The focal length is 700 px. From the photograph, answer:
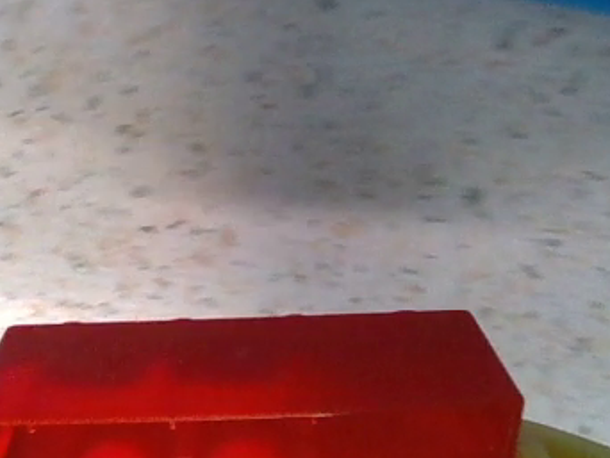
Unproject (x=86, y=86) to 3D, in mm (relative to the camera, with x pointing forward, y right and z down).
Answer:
(135, -43, -28)

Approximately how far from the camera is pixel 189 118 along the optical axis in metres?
0.138

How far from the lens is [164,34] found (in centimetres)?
13.2

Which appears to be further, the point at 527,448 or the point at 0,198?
the point at 0,198

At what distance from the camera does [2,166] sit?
0.457 ft

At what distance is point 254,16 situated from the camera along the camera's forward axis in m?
0.132

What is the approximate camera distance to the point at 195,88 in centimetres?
13.6

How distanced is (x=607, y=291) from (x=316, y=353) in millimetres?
89

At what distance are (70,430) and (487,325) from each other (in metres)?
0.100

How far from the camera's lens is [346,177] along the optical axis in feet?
0.469

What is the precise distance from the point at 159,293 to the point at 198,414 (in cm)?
7.3

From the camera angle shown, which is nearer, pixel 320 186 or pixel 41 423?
pixel 41 423

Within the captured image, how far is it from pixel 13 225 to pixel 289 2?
7.4 centimetres

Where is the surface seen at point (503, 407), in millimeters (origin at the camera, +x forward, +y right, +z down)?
(83, 22, 20)

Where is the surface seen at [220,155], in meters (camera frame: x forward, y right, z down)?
(0.140, -0.017, -0.015)

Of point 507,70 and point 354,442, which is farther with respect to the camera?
point 507,70

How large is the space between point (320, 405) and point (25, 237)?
90mm

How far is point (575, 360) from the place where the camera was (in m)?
0.158

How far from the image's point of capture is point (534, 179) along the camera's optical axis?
0.144 metres

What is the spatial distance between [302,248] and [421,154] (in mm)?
31

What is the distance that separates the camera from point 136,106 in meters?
0.136
